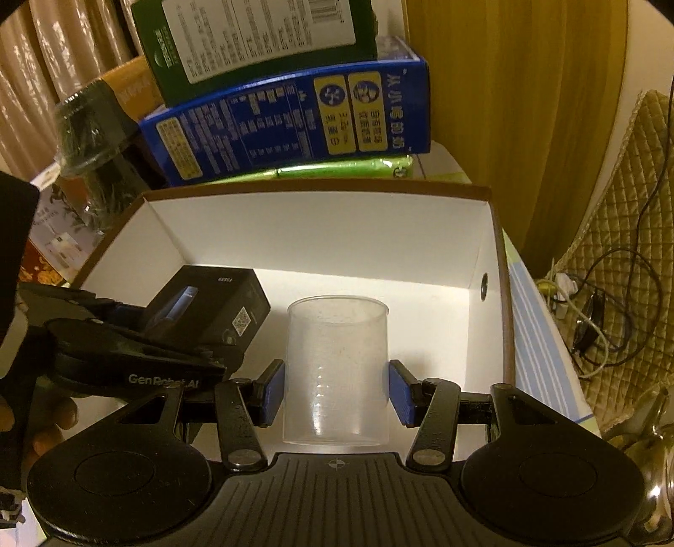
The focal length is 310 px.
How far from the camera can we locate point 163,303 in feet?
0.696

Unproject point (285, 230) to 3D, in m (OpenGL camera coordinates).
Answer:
(-0.045, 0.055, -0.279)

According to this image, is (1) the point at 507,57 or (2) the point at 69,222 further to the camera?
(1) the point at 507,57

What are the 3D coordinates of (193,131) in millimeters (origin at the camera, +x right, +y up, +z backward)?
(-136, 154, -253)

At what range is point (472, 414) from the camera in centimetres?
8.6

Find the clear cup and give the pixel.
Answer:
[337,366]

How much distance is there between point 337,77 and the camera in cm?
21.1

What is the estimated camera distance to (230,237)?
30.8cm

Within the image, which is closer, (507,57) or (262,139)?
(262,139)

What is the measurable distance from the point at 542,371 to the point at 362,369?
0.194 metres

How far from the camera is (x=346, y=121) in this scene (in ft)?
0.798

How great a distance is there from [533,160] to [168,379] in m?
0.679

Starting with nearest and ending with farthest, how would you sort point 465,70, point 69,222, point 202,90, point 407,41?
point 202,90, point 69,222, point 407,41, point 465,70

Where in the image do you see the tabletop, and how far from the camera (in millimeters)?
[543,336], 239 millimeters

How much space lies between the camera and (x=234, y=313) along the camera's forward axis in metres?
0.208

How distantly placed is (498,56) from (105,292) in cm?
62.0

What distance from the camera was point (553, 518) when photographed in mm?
34

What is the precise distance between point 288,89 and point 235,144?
7.6 centimetres

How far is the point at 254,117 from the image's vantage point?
24.3 cm
